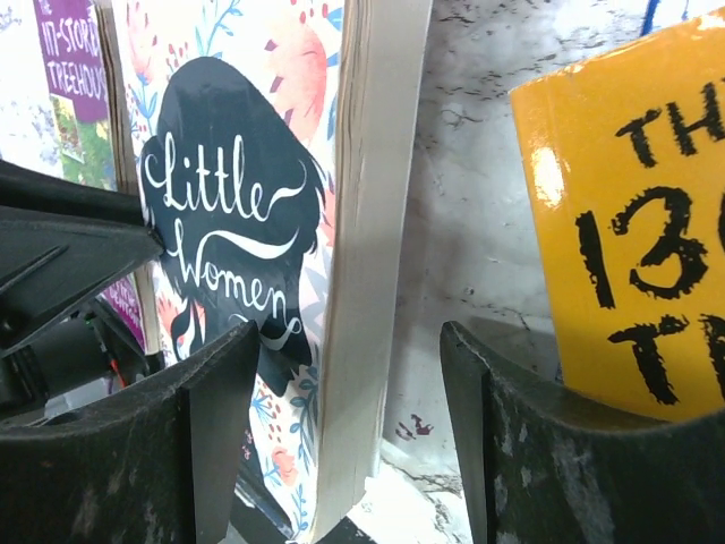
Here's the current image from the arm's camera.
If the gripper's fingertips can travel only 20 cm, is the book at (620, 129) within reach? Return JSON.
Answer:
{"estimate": true}
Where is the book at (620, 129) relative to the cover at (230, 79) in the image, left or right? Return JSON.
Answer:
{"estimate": "right"}
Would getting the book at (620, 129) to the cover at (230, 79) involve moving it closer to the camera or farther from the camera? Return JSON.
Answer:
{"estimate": "farther"}
